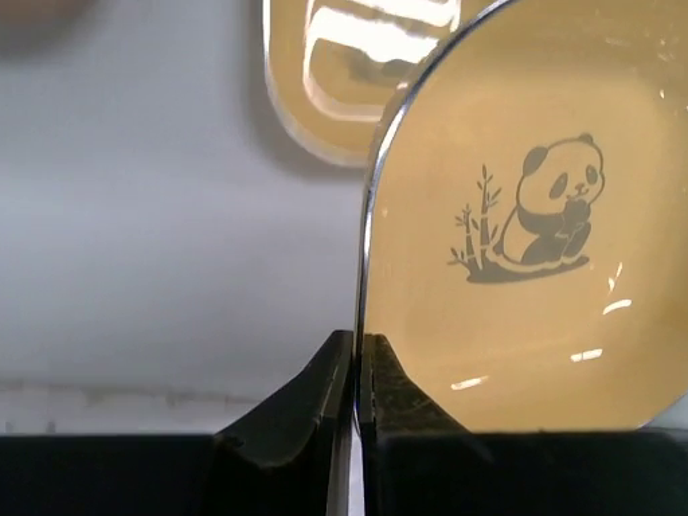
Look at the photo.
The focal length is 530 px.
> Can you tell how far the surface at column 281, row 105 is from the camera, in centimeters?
~29.9 cm.
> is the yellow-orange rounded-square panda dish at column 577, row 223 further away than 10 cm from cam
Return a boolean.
True
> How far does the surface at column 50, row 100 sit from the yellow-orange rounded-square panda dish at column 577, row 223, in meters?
~0.256 m.
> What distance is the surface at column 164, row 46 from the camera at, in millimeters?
~282 mm.
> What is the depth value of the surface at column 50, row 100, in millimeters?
~275 mm.
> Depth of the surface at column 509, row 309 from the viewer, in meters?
~0.180 m.
